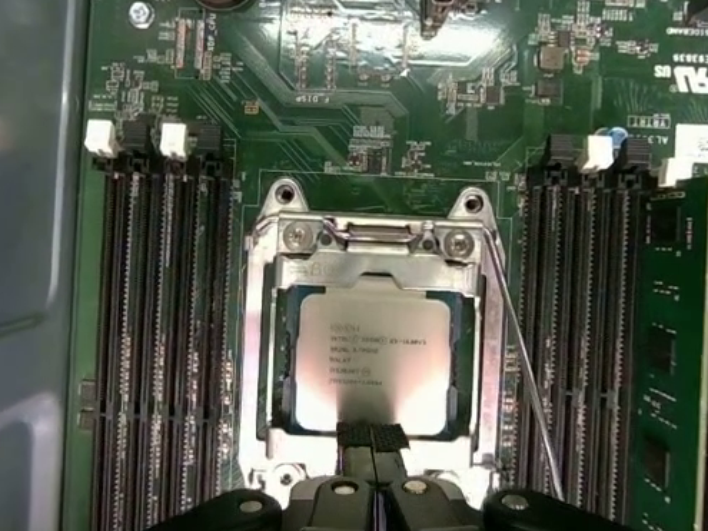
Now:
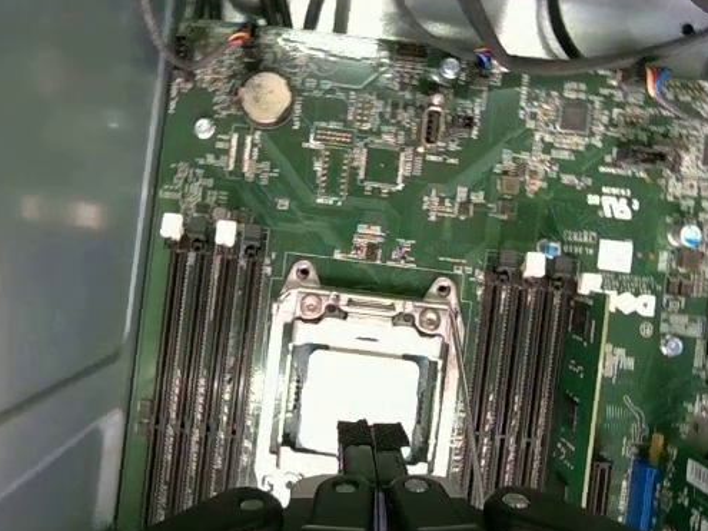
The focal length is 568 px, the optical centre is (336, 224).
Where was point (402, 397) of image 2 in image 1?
[429, 350]
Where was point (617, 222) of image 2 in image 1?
[696, 99]
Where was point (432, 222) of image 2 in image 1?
[452, 116]
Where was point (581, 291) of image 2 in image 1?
[665, 184]
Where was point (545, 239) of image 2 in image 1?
[604, 128]
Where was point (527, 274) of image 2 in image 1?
[588, 165]
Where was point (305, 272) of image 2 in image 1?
[287, 194]
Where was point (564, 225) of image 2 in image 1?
[626, 108]
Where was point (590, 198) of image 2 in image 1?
[658, 69]
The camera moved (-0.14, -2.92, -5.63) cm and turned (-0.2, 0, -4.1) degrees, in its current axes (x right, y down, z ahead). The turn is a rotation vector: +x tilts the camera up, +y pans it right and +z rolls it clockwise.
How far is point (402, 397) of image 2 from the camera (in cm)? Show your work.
Same point in image 1: (429, 350)
Lens distortion: small
Corrected for the turn = (429, 350) rotated by (0.2, 0, 4.1) degrees = (420, 354)
Disparity in y = 354 - 397 = -43 px
Pixels from centre = 354 - 224 = 130 px
Depth = (focal length × move down - pixels from centre × move ahead) / disparity = (568 × (-2.92) - 130 × (-5.63)) / (-43) = (-1658.56 - (-731.9)) / (-43) = -926.66 / (-43) = 21.6 cm
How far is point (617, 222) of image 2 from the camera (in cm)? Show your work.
Same point in image 1: (696, 99)
Lens distortion: small
Corrected for the turn = (696, 99) rotated by (0.2, 0, 4.1) degrees = (704, 123)
Disparity in y = 123 - 222 = -99 px
Pixels from centre = 123 - 224 = -101 px
Depth = (focal length × move down - pixels from centre × move ahead) / disparity = (568 × (-2.92) - (-101) × (-5.63)) / (-99) = (-1658.56 - 568.63) / (-99) = -2227.19 / (-99) = 22.5 cm
